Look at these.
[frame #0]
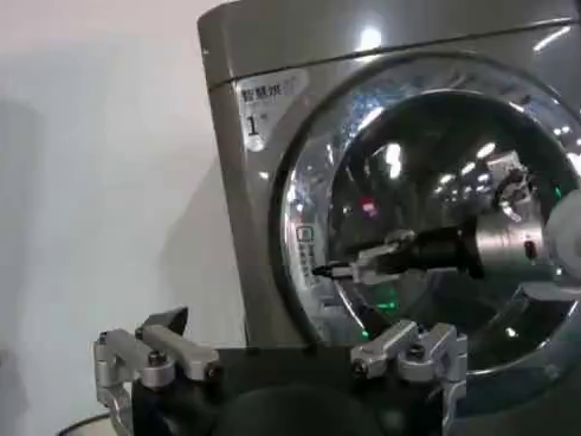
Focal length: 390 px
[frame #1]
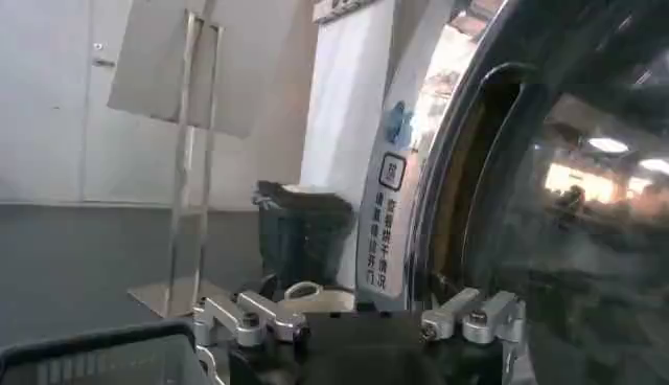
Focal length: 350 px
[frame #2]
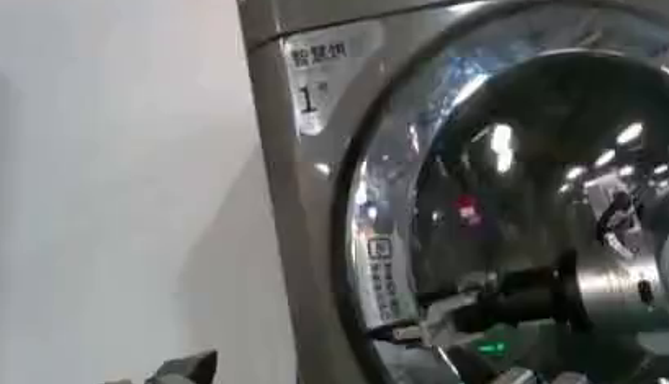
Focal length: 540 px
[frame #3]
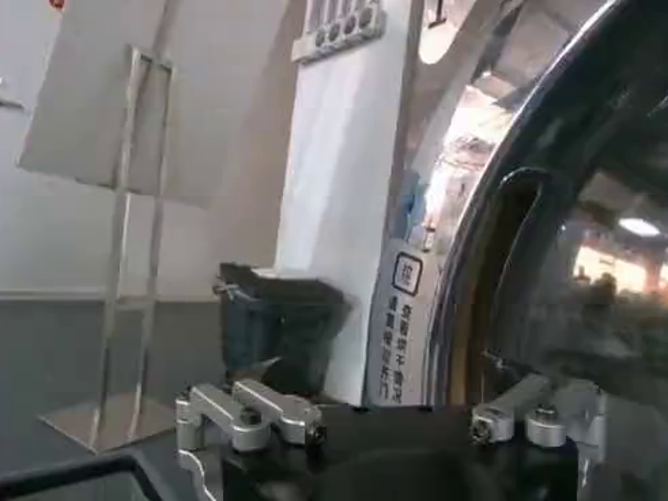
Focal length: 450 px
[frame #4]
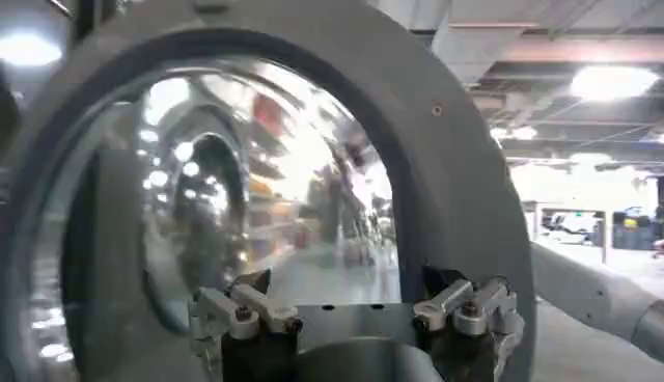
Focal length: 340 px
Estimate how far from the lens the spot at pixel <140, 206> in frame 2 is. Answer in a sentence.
The range from the camera to the spot at pixel <140, 206> in frame 2 is 1.42 meters.

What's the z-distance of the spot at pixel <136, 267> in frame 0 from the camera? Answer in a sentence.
From the lens, the spot at pixel <136, 267> in frame 0 is about 1.37 meters away.

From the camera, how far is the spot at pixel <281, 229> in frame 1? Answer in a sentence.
The depth of the spot at pixel <281, 229> in frame 1 is 1.48 meters.

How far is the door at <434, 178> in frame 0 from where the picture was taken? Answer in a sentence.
In camera coordinates, the door at <434, 178> in frame 0 has a depth of 0.68 meters.

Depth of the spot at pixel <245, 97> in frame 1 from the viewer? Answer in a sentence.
The z-distance from the camera to the spot at pixel <245, 97> in frame 1 is 1.32 meters.

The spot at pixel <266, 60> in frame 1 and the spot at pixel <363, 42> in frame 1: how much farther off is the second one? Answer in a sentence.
The camera's distance to the spot at pixel <363, 42> in frame 1 is greater than its distance to the spot at pixel <266, 60> in frame 1 by 0.33 meters.

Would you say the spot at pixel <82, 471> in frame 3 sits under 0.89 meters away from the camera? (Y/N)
Y

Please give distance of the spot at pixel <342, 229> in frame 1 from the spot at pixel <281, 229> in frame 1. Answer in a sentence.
The 3D distance between the spot at pixel <342, 229> in frame 1 and the spot at pixel <281, 229> in frame 1 comes to 0.31 meters.

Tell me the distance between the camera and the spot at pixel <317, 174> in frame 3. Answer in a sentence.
The range from the camera to the spot at pixel <317, 174> in frame 3 is 1.90 meters.

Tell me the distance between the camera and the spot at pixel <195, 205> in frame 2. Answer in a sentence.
The depth of the spot at pixel <195, 205> in frame 2 is 1.43 meters.

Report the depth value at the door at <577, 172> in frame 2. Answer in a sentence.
The door at <577, 172> in frame 2 lies at roughly 0.68 meters from the camera.

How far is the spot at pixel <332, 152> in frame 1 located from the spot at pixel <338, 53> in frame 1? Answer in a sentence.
Taking depth into account, the spot at pixel <332, 152> in frame 1 and the spot at pixel <338, 53> in frame 1 are 0.53 meters apart.

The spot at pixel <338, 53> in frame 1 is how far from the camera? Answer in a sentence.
Judging by eye, the spot at pixel <338, 53> in frame 1 is 1.84 meters from the camera.

